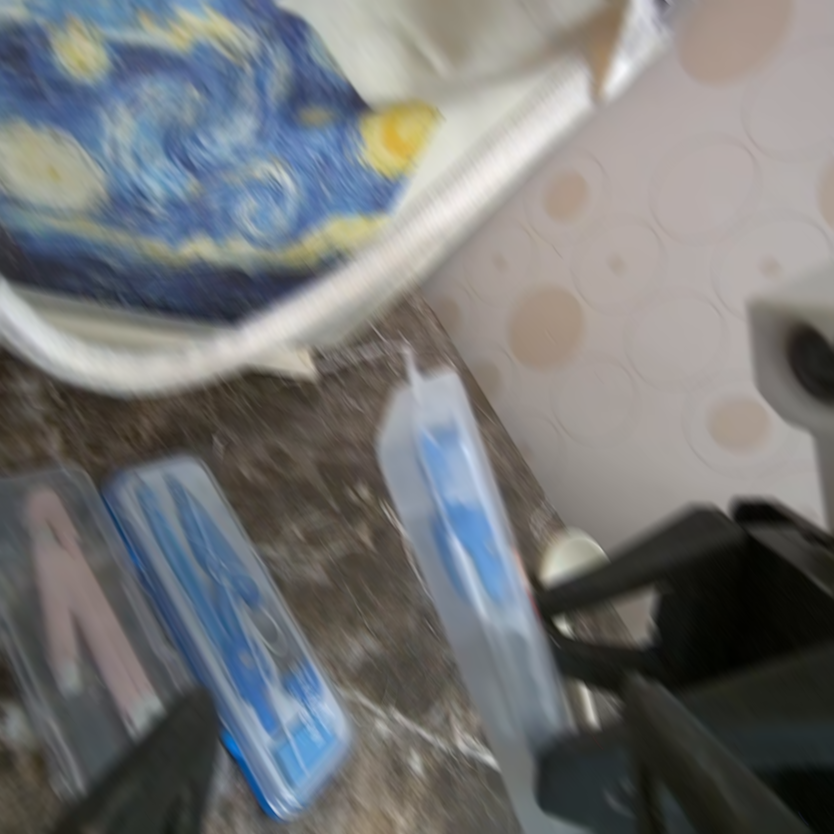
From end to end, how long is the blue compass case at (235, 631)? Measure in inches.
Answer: Physically, the blue compass case at (235, 631) is about 6.2 inches in length.
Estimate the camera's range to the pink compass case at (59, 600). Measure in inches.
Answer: The estimated depth of the pink compass case at (59, 600) from the camera is 7.2 inches.
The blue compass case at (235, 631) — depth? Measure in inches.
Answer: The scene depth at the blue compass case at (235, 631) is 8.7 inches.
